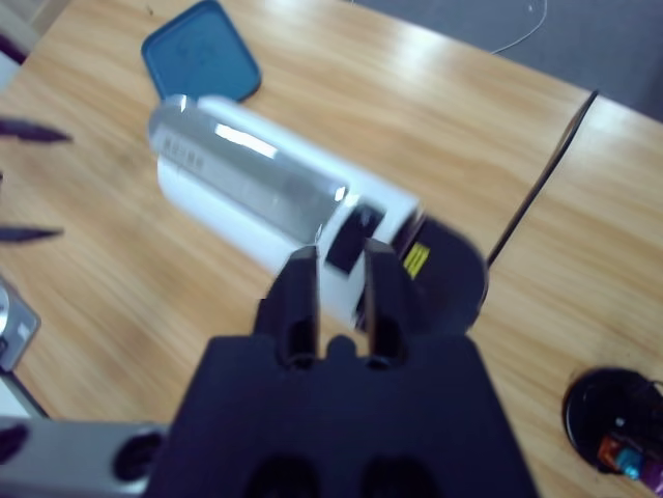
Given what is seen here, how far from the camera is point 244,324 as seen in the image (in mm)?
427

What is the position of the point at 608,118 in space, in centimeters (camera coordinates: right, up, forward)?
(35.0, 18.8, 39.1)

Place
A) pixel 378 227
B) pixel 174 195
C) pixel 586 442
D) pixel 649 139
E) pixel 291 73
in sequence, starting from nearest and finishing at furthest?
1. pixel 378 227
2. pixel 174 195
3. pixel 586 442
4. pixel 649 139
5. pixel 291 73

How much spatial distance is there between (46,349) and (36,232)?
1.047ft

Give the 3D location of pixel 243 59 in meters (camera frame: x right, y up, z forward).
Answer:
(-0.161, 0.342, 0.514)

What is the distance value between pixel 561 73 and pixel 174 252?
152.5 cm

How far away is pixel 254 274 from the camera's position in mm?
439

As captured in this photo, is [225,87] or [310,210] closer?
[310,210]

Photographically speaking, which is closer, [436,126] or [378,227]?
[378,227]

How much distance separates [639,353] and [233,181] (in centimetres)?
45.8

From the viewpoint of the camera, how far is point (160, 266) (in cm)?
46.8

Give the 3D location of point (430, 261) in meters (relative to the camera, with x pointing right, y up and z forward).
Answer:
(0.068, 0.001, 0.232)

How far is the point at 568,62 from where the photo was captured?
119.1 cm

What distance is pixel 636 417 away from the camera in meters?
0.31

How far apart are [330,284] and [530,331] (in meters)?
0.29

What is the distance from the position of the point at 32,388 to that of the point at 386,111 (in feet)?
2.28

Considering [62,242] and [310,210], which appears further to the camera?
[62,242]

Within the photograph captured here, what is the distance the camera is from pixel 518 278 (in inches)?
14.79

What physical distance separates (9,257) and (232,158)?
0.60 metres

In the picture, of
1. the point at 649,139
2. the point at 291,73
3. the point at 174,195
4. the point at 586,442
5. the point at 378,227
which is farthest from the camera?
the point at 291,73

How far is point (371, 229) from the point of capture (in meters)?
0.19

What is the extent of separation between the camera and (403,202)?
199 mm

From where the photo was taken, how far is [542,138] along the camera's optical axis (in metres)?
0.40
